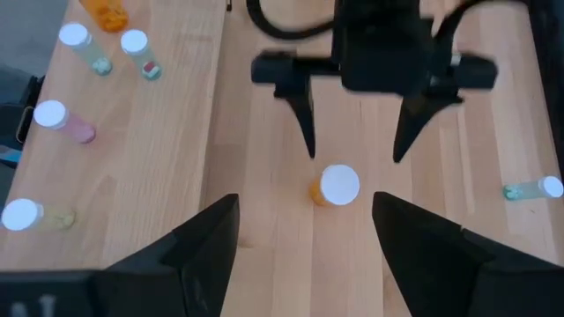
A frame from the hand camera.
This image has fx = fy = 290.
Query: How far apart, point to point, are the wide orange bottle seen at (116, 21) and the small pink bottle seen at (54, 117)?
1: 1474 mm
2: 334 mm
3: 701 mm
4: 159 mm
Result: 4: 159 mm
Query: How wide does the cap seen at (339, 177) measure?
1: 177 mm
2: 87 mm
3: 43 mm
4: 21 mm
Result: 3: 43 mm
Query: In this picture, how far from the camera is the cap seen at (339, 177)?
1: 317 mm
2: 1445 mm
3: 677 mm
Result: 1: 317 mm
